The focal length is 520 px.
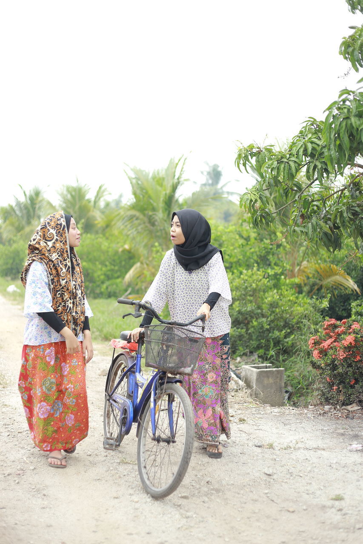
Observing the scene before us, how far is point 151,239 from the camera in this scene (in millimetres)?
14805

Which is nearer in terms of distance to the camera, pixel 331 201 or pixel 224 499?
pixel 224 499

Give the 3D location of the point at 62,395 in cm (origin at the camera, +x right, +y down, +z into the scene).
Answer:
(-87, 90, 381)

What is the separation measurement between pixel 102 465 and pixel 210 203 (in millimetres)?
11568

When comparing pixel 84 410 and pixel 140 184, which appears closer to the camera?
pixel 84 410

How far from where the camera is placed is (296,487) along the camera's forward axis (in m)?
3.44

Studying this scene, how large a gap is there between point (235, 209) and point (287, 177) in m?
18.4

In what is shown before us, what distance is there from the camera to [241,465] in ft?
12.6

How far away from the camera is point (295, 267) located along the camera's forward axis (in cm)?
975

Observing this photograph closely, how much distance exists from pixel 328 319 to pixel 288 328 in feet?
4.57

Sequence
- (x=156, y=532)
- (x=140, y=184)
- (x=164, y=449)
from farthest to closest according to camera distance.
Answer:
(x=140, y=184) > (x=164, y=449) > (x=156, y=532)

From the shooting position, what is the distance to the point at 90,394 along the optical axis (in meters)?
6.11

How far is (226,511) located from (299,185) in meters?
3.13

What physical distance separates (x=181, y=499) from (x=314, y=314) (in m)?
5.03

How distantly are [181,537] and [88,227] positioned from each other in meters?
20.9

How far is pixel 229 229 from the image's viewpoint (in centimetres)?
1041

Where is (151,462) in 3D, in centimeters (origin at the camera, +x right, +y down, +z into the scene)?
(-20, 125, 343)

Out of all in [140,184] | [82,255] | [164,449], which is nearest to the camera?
[164,449]

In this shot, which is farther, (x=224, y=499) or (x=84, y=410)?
(x=84, y=410)

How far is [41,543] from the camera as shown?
2705 millimetres

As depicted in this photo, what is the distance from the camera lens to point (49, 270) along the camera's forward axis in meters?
3.71

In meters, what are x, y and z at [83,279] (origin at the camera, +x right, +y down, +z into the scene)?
(-0.75, 0.06, 4.02)

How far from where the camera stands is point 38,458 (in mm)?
3971
